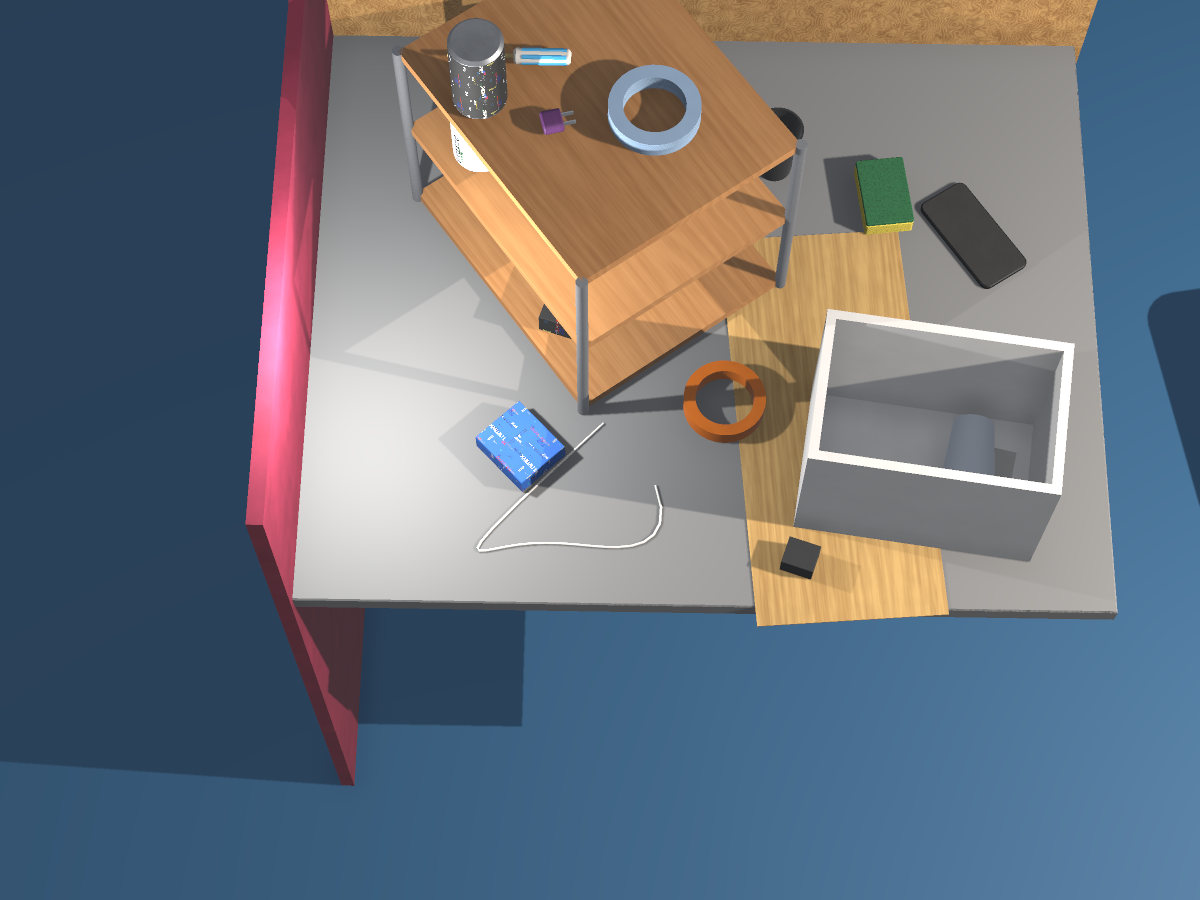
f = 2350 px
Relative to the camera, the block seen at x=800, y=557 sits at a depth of 2.93 m.
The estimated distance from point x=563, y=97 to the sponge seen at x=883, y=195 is 0.54 m.
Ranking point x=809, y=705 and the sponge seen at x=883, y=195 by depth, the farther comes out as point x=809, y=705.
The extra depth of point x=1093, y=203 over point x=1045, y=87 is 0.88 m.
